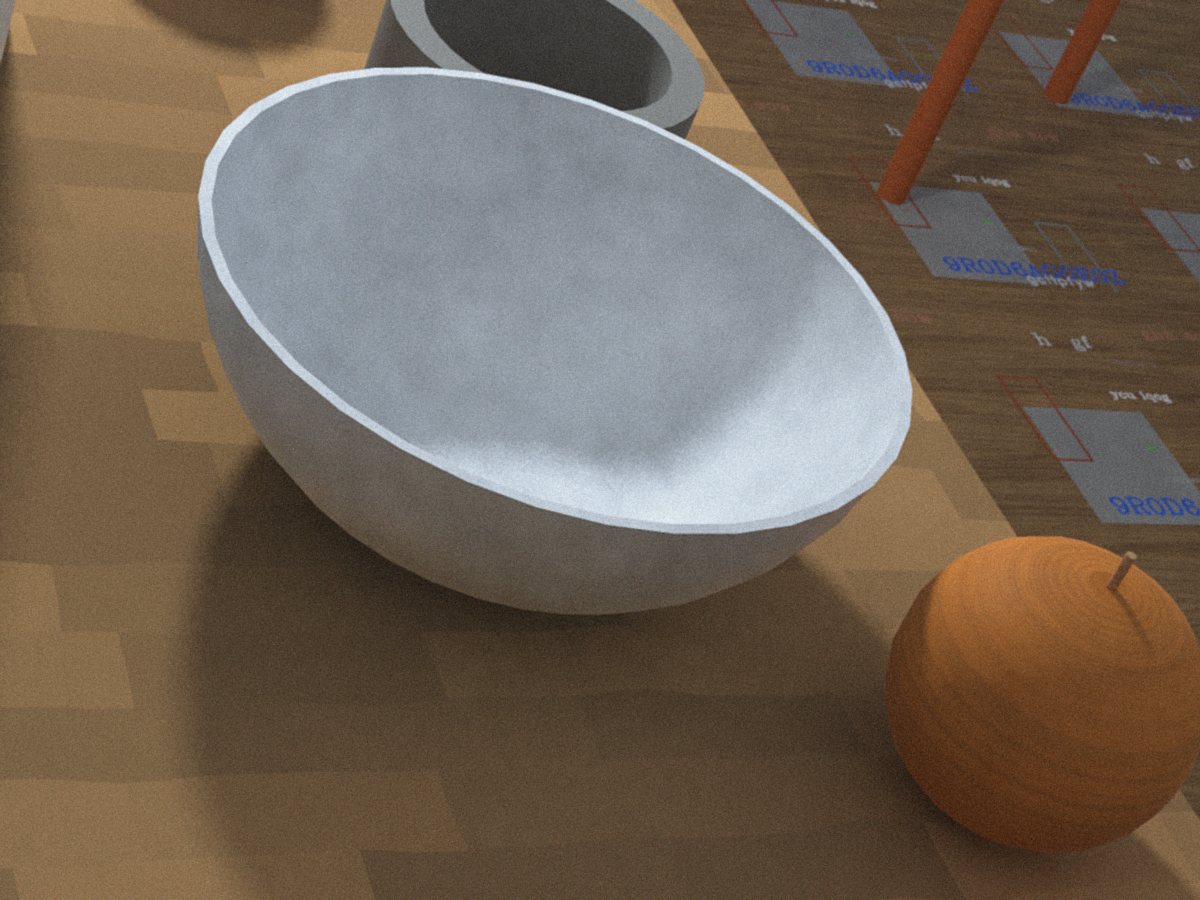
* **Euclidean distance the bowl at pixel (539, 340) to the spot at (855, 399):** 9.3 centimeters.
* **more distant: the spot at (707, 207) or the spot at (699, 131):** The spot at (699, 131).
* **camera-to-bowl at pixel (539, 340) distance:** 64.6 centimeters.
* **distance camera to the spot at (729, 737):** 56.6 centimeters.
